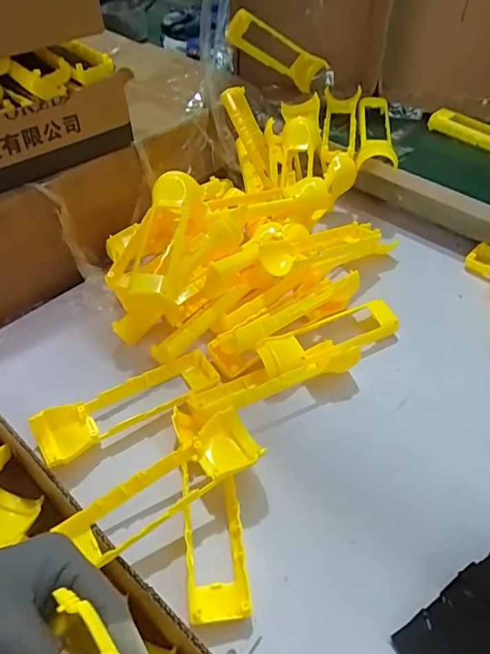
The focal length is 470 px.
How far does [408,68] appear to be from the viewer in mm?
751

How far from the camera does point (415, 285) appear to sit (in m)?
0.570

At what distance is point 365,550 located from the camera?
35.6 centimetres

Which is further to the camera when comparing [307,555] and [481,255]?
[481,255]

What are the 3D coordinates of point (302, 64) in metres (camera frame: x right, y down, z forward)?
(0.087, -0.401, 0.723)

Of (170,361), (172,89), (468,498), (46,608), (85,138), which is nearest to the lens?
(46,608)

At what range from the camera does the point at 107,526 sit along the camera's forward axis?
358 mm

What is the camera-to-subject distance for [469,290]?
1.858ft

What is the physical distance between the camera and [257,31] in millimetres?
674

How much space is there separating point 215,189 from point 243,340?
0.845 feet

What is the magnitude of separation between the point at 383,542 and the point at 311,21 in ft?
2.502

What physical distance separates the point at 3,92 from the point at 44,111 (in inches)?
1.99

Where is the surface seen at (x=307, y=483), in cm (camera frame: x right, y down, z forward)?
(5.2, 13.0, 39.1)

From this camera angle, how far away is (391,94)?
0.777m

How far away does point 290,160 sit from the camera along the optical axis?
635 millimetres

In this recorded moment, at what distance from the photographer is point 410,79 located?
2.494 ft

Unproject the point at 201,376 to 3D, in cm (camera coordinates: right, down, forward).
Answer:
(-4.3, 4.9, 46.4)

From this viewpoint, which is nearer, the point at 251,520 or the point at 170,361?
the point at 251,520

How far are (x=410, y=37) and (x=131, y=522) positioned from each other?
77.2 cm

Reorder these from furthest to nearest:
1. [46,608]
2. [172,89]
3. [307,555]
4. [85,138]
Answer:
[172,89], [85,138], [307,555], [46,608]

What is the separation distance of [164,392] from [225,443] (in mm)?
103

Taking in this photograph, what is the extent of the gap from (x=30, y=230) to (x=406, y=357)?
407 millimetres
